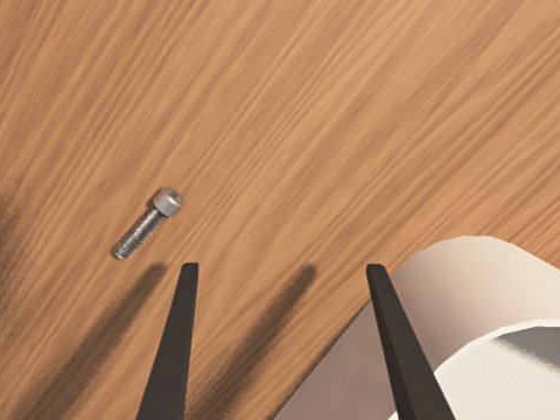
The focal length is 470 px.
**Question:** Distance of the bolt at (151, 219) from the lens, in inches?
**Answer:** 6.1 in

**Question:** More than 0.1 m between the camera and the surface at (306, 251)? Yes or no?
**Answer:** Yes

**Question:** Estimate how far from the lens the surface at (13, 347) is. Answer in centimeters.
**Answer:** 18.1 cm

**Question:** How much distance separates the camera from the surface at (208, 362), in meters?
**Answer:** 0.193 m

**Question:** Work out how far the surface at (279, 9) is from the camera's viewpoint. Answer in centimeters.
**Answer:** 13.6 cm

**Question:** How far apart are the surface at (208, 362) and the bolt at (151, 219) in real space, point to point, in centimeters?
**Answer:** 7.3 cm

